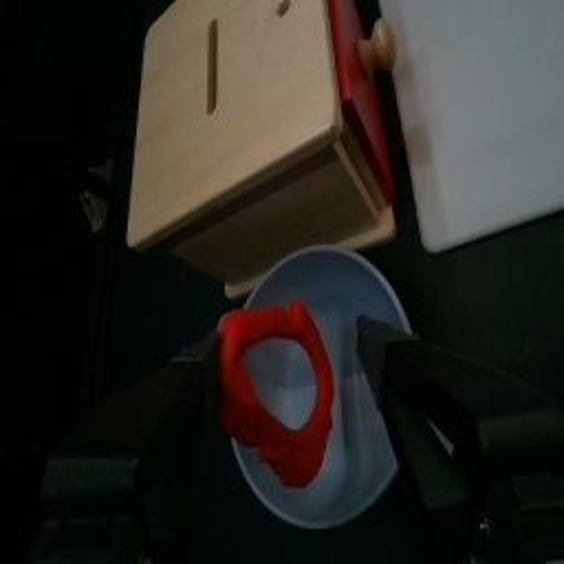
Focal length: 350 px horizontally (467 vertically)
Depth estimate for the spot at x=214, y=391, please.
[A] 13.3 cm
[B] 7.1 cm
A
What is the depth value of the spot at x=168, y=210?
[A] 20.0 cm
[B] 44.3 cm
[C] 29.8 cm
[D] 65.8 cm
A
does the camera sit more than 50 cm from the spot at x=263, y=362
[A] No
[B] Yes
A
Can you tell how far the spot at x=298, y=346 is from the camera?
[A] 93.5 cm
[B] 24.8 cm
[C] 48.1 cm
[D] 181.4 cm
B
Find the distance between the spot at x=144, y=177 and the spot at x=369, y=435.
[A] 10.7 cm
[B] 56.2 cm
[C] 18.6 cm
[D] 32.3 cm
C
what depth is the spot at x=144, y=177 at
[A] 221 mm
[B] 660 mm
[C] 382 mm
A
